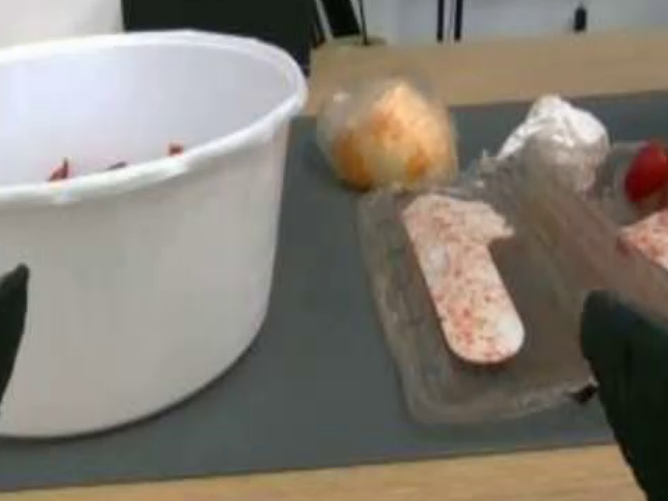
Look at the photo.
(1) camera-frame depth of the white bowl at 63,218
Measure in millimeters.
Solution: approximately 248 mm
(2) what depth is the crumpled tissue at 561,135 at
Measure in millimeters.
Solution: approximately 494 mm
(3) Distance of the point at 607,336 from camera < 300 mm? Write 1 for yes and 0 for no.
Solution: 1
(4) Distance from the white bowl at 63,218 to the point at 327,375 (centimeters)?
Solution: approximately 13.3 cm
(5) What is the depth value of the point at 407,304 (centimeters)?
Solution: approximately 36.7 cm
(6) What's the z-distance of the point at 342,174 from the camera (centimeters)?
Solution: approximately 50.0 cm
